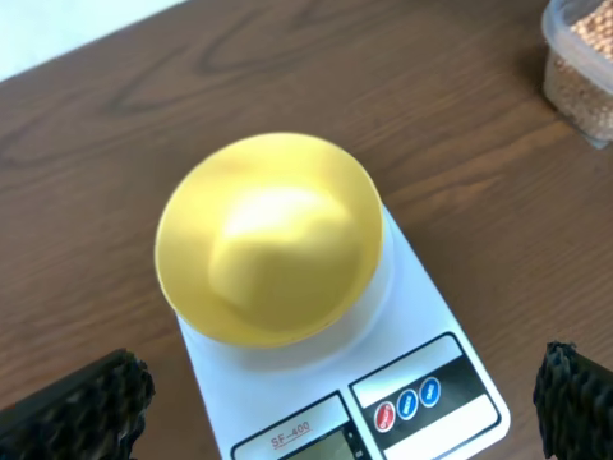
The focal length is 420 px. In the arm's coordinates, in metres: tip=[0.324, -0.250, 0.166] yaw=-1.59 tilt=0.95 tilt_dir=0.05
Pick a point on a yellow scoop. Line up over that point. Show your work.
Yellow scoop: pixel (270, 240)
Spot straight below the gripper: (366, 420)
Gap right in the image ≈ -0.056 m
Gap up in the image ≈ 0.098 m
Image right, in the arm's axes = (cos(yaw), sin(yaw)) = (cos(-1.59), sin(-1.59)) = (-0.019, -1.000)
Image up, in the arm's axes = (-sin(yaw), cos(yaw)) = (1.000, -0.019)
Move = gap right · image right + gap up · image up = -0.056 · (-0.019, -1.000) + 0.098 · (1.000, -0.019) = (0.099, 0.054) m
Goal = tip + move = (0.324, -0.250) + (0.099, 0.054) = (0.423, -0.196) m
Distance to move = √(0.099² + 0.054²) = 0.113 m
Lined up before the move (within 0.02 m)? 0.113 ≥ 0.02, so no
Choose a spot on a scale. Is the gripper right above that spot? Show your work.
Scale: pixel (377, 390)
Spot straight below the gripper: (366, 420)
Gap right in the image ≈ 0.007 m
Gap up in the image ≈ 0.016 m
Image right, in the arm's axes = (cos(yaw), sin(yaw)) = (cos(-1.59), sin(-1.59)) = (-0.019, -1.000)
Image up, in the arm's axes = (-sin(yaw), cos(yaw)) = (1.000, -0.019)
Move = gap right · image right + gap up · image up = 0.007 · (-0.019, -1.000) + 0.016 · (1.000, -0.019) = (0.016, -0.007) m
Goal = tip + move = (0.324, -0.250) + (0.016, -0.007) = (0.340, -0.257) m
Distance to move = √(0.016² + (-0.007)²) = 0.017 m
Lined up (within 0.02 m)? 0.017 < 0.02, so yes
